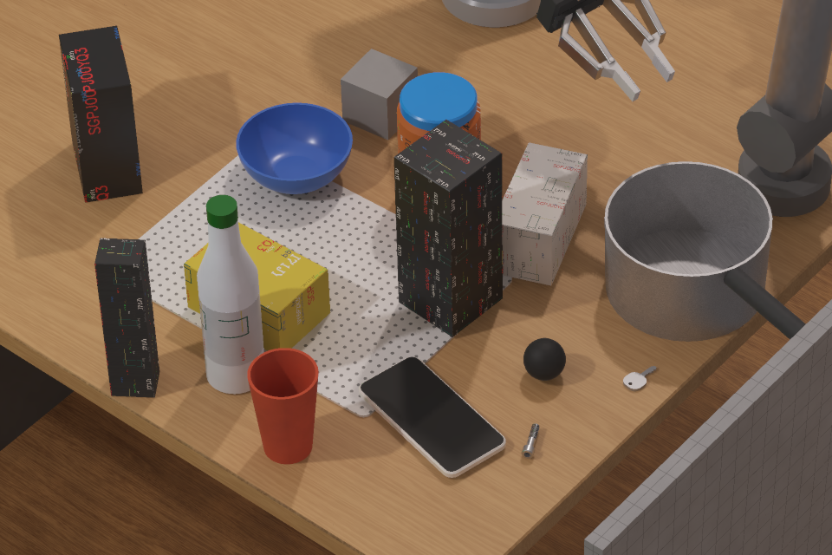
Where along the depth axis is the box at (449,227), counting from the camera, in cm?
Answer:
318
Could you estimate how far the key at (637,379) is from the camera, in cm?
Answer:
324
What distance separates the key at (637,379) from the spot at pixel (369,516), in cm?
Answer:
32
